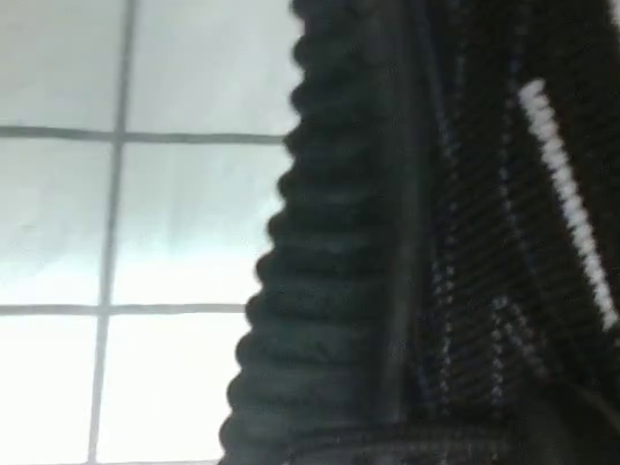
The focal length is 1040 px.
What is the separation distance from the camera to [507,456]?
12.1cm

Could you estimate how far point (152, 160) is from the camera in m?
0.225

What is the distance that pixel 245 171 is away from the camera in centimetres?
23.2

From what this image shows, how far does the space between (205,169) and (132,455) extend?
0.239ft

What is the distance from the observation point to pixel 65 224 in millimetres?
224

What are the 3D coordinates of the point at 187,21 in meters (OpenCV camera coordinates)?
(-0.026, -0.044, 0.216)

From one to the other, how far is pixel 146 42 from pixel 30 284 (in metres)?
0.059

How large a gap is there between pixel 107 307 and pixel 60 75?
55 mm

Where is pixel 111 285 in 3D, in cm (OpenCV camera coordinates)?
(-4.4, 1.2, 23.2)

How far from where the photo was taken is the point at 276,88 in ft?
0.747

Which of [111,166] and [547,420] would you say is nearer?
[547,420]

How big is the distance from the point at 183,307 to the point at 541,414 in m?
0.139

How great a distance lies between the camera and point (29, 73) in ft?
0.689

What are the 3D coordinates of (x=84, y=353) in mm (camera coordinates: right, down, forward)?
(-52, 28, 236)

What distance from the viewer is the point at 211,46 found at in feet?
0.722

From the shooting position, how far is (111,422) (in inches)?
9.63

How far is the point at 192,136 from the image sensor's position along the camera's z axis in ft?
0.740

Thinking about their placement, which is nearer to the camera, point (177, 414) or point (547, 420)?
point (547, 420)

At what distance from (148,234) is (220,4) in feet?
0.174

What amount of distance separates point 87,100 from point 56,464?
0.291ft
